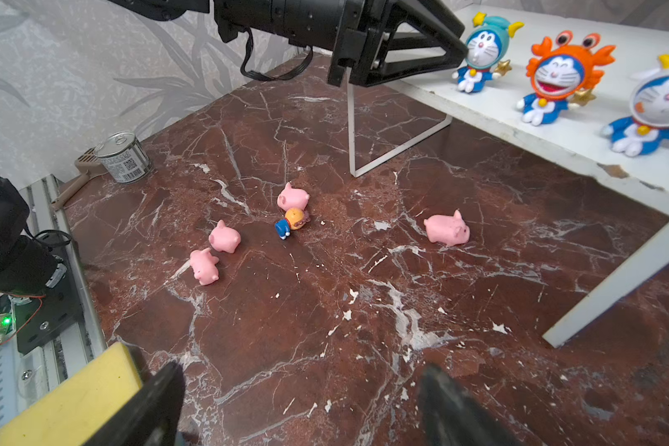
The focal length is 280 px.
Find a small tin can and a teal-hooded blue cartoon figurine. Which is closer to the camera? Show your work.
Small tin can: pixel (121, 155), depth: about 50.1 cm
Teal-hooded blue cartoon figurine: pixel (488, 41), depth: about 20.6 cm
Compare the depths: 20.6 < 50.1
Closer to the camera: teal-hooded blue cartoon figurine
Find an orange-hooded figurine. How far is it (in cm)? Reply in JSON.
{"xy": [562, 72], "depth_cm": 17.0}
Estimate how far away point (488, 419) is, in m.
0.067
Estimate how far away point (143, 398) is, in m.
0.076
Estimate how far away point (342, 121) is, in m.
0.546
